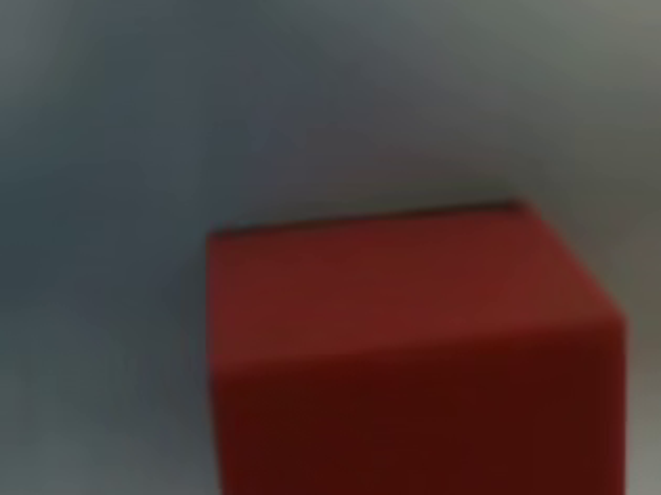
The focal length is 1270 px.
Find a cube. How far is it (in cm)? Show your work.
Location: (412, 458)
Opposite edges: (221, 478), (626, 433)
Apparent size = √((626 − 221)² + (478 − 433)²) = 407 px
Actual size ≈ 3.8 cm
Depth = focal length × actual size / apparent size = 1270 × 3.8 / 407 = 11.9 cm
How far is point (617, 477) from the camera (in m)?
0.12
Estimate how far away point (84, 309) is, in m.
0.14
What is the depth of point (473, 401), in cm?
11.6
